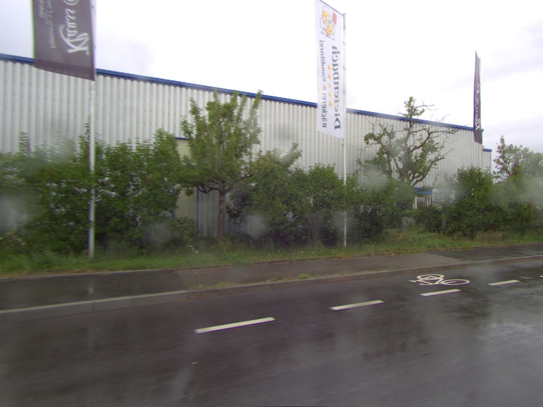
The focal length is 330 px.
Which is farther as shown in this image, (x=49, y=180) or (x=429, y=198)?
(x=429, y=198)

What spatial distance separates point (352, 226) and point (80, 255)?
319 inches

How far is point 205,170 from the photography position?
35.8 ft

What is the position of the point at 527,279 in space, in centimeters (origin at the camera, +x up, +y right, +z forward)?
(-333, 1166, 1454)

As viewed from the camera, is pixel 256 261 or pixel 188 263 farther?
pixel 256 261

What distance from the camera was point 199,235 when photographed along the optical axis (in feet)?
37.3

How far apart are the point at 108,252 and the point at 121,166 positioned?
2025 mm

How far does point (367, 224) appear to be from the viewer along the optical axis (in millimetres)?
11496

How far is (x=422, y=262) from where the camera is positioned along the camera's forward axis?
8327 mm

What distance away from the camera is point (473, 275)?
1267cm

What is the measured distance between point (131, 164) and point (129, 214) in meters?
1.27

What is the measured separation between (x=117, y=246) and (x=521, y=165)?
2754 cm

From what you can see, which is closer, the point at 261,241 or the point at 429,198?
the point at 261,241

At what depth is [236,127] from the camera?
32.6 ft

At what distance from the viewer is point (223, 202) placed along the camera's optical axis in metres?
11.6

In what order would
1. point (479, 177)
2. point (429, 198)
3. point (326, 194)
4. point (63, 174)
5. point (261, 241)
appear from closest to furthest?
point (63, 174) → point (326, 194) → point (261, 241) → point (479, 177) → point (429, 198)

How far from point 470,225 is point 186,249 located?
41.6 ft

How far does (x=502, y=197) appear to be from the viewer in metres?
12.3

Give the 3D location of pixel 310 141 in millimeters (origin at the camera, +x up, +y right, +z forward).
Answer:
(2591, 1703, 14516)

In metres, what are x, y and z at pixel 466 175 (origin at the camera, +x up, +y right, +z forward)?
(1.13, 8.21, 13.60)

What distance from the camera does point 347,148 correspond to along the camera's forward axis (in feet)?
49.8

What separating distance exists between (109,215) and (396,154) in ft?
36.7

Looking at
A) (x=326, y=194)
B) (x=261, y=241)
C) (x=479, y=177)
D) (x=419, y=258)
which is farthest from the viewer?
(x=479, y=177)
